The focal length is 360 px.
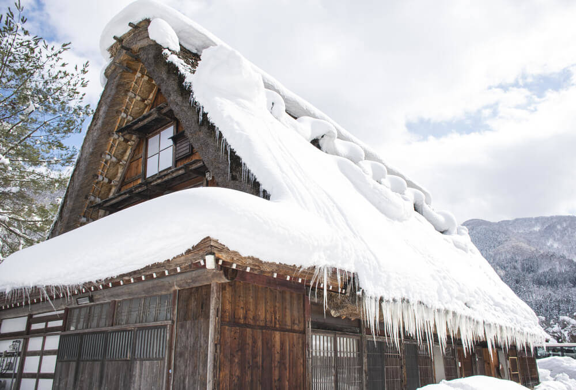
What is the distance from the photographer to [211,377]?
126 inches

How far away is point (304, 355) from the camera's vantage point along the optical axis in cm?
423

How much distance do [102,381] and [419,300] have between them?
379cm

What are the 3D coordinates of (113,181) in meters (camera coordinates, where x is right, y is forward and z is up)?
(-3.33, 6.93, 0.26)

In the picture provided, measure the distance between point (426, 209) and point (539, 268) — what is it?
198ft

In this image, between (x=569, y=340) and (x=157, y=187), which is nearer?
(x=157, y=187)

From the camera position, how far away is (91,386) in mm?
4344

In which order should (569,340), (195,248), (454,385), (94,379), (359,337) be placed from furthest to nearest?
(569,340), (359,337), (94,379), (454,385), (195,248)

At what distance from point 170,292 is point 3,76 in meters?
7.75

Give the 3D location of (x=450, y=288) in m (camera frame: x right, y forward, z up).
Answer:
(2.30, 5.16, -1.33)

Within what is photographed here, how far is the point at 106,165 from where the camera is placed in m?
6.67

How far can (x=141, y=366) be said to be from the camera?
388cm

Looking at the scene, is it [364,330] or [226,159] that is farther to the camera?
[364,330]

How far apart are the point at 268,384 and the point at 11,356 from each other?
4897 mm

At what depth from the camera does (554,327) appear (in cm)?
3253

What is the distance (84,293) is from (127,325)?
867 mm

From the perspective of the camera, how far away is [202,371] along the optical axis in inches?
129

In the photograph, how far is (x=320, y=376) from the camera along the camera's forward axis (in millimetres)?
4406

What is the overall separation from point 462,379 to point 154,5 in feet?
22.1

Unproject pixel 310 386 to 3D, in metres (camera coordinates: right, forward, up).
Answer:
(0.26, 4.14, -2.18)

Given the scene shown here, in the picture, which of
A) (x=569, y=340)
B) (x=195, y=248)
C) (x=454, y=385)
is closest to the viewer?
(x=195, y=248)

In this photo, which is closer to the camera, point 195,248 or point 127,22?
point 195,248

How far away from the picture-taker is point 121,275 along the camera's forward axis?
3.36 meters
